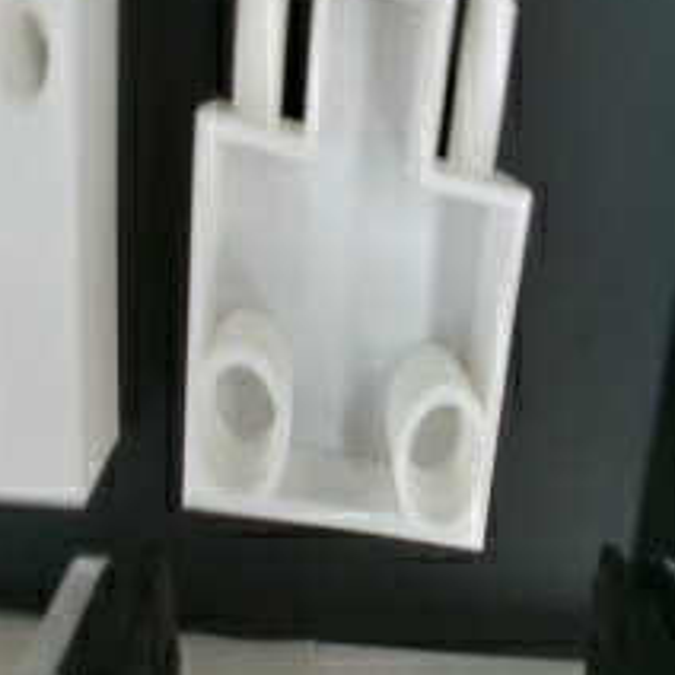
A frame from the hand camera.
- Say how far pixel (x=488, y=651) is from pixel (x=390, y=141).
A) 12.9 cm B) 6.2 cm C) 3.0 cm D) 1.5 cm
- A)
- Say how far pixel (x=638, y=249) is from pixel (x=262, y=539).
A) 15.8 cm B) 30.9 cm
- A)
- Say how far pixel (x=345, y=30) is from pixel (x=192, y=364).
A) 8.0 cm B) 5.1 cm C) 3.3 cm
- A)
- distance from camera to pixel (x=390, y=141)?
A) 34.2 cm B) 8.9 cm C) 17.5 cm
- C)
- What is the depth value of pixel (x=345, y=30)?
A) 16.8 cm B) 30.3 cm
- A)
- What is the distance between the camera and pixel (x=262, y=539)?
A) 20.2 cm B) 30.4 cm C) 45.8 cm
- A)
